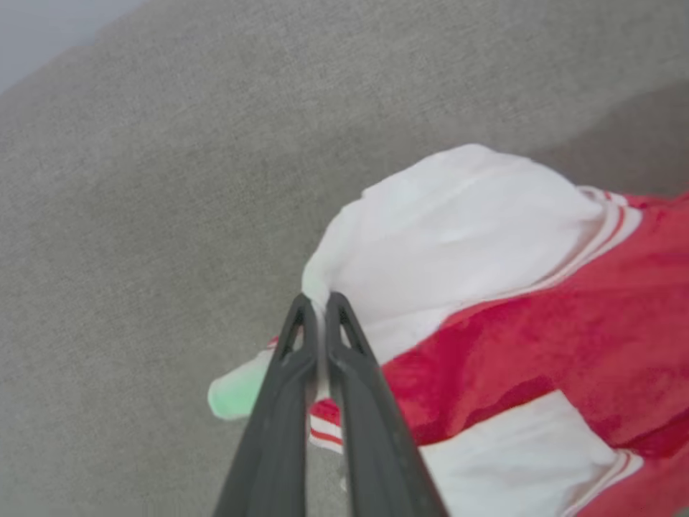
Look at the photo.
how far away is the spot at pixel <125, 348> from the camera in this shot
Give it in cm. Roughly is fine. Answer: 21 cm or so.
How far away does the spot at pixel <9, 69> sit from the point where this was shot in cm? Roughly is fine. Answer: It's 21 cm away.
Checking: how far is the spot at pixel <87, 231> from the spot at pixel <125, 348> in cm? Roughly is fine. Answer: I get 8 cm.
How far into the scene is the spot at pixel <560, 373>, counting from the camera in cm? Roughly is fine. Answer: Roughly 19 cm.
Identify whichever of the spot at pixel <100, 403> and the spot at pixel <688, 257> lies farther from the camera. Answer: That would be the spot at pixel <100, 403>.
